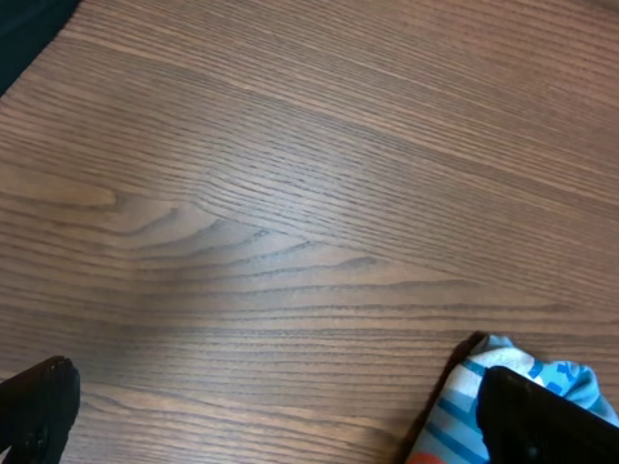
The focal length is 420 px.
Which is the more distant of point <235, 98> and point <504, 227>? point <504, 227>
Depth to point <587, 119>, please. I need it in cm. roughly 37.2 cm
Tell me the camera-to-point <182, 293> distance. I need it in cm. roughly 27.3 cm
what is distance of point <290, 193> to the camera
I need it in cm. roughly 29.3 cm
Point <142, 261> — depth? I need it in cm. roughly 26.4 cm
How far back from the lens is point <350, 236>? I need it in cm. roughly 30.8 cm
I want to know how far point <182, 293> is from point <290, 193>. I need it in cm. roughly 10.0 cm
